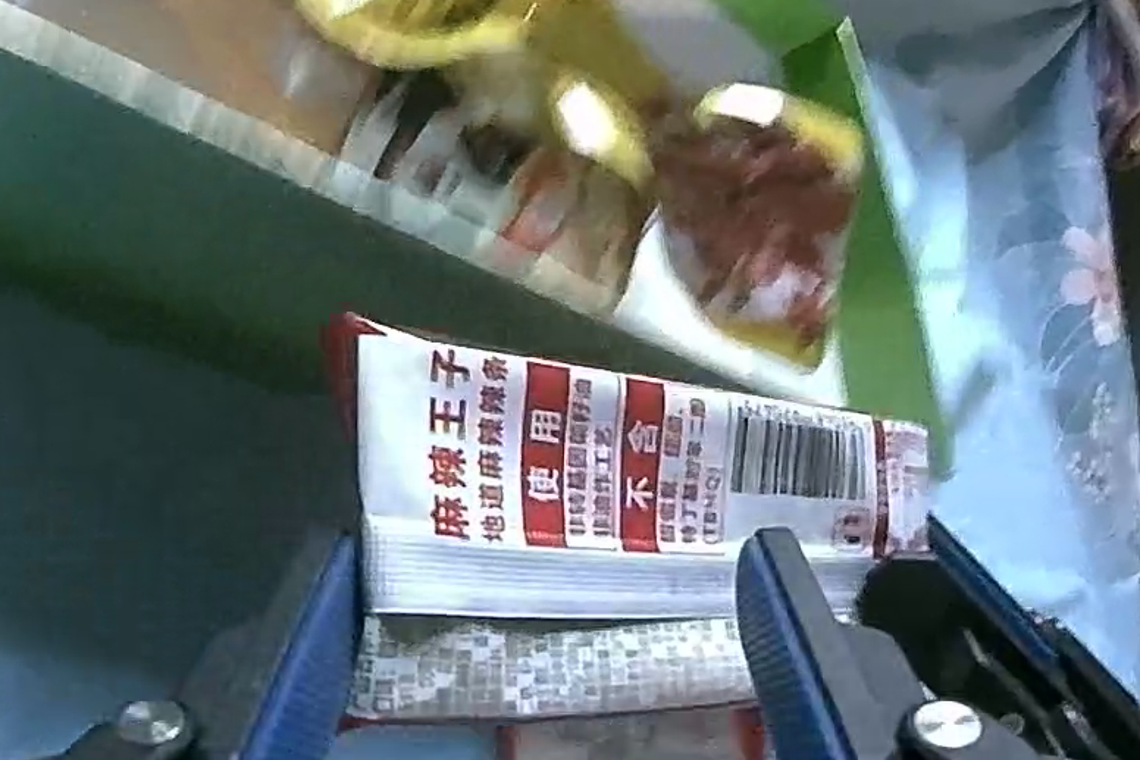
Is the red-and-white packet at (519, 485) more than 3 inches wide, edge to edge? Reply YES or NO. NO
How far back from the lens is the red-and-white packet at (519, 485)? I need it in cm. It's roughly 12.6 centimetres from the lens.
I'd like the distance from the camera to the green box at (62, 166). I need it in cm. It's 12.2 centimetres away.
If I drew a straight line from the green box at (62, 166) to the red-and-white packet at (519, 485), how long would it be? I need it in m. It comes to 0.085 metres.
